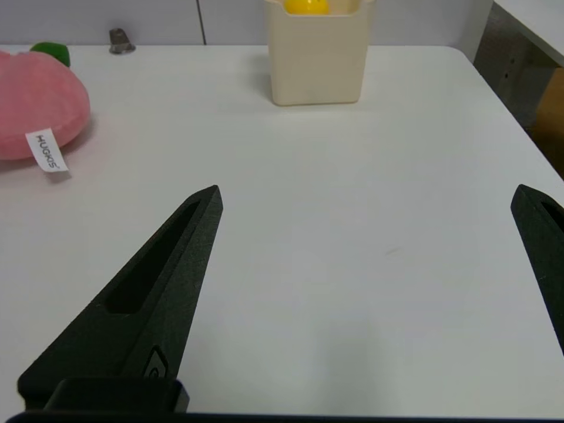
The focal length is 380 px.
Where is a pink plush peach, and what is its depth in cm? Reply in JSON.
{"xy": [20, 94], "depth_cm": 33.5}
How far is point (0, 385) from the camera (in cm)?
23.4
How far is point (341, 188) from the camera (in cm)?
37.1
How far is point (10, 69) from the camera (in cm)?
34.2
